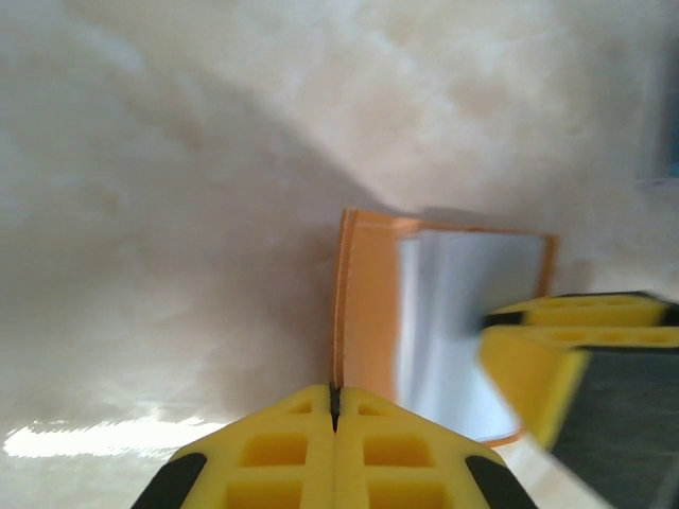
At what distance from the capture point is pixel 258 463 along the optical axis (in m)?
0.072

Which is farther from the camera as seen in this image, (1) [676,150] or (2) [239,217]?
(1) [676,150]

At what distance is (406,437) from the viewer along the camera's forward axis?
0.232ft

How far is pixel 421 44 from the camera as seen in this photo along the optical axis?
15.1cm

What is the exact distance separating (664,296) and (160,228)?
303 millimetres

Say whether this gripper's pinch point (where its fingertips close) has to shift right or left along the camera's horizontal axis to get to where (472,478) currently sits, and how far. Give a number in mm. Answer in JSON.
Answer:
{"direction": "right", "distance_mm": 19}

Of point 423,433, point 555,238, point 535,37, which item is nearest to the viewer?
point 423,433

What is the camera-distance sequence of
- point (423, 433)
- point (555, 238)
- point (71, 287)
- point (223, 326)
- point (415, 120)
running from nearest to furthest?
1. point (423, 433)
2. point (71, 287)
3. point (223, 326)
4. point (415, 120)
5. point (555, 238)

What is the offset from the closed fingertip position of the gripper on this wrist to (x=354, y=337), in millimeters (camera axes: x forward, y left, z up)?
(54, -7, 6)

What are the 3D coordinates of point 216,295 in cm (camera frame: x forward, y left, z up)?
(12.8, 3.6, -1.1)

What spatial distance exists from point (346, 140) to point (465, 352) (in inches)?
3.92

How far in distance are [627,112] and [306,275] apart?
0.200 m

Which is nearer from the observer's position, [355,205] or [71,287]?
[71,287]

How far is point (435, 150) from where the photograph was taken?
161mm

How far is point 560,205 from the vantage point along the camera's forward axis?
0.202 meters

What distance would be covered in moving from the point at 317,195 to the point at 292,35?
1.97 inches

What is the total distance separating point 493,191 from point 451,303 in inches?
2.09

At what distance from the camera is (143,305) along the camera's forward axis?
0.119 meters

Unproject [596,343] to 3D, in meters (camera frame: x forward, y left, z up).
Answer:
(0.126, -0.081, -0.026)

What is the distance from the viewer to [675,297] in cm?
27.4

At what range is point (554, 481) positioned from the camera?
0.770 ft

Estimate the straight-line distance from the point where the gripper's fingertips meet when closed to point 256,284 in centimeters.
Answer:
5.4

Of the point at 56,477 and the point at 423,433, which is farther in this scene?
the point at 56,477

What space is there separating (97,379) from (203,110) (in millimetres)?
81

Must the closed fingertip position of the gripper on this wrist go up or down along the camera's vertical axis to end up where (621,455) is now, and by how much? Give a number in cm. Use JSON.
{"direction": "down", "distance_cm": 2.2}

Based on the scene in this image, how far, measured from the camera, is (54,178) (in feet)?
0.343

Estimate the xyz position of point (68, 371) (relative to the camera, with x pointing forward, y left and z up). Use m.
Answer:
(0.112, 0.072, -0.031)
